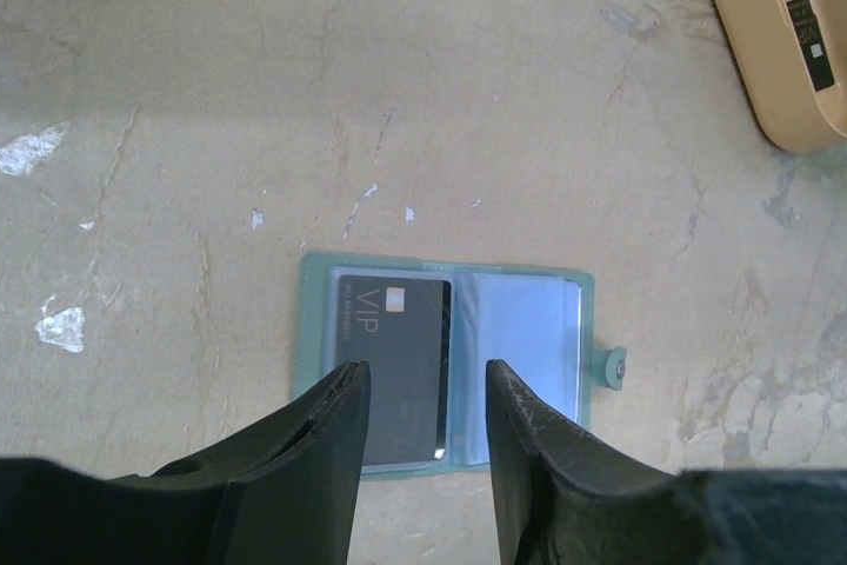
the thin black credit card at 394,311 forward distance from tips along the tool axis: 6.7 cm.
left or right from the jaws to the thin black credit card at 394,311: Left.
